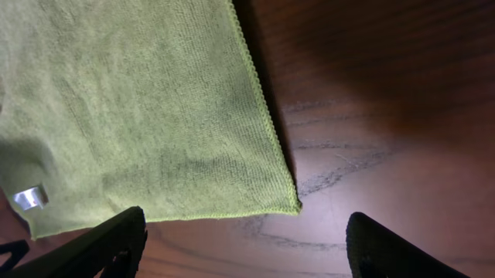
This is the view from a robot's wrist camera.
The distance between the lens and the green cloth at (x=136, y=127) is one hundred eighty-eight millimetres.
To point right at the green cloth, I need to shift eighty-two millimetres to the left and zero millimetres up.
